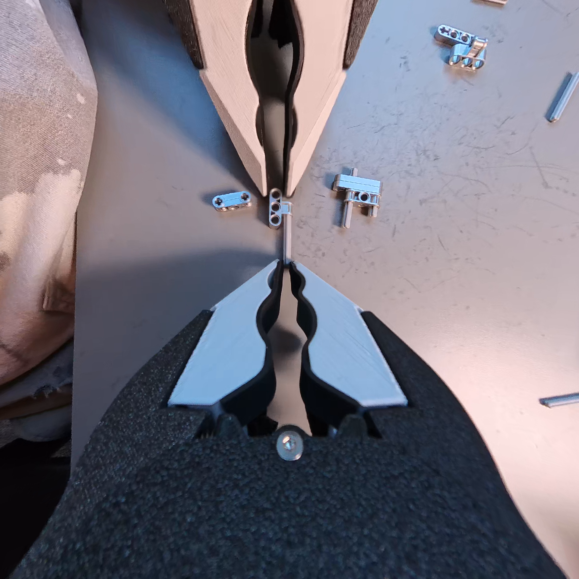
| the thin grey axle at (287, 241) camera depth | 15.2 cm. |
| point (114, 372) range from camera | 14.6 cm. |
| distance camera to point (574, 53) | 17.3 cm. |
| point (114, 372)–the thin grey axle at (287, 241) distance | 13.1 cm. |
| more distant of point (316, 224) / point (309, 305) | Point (316, 224). |
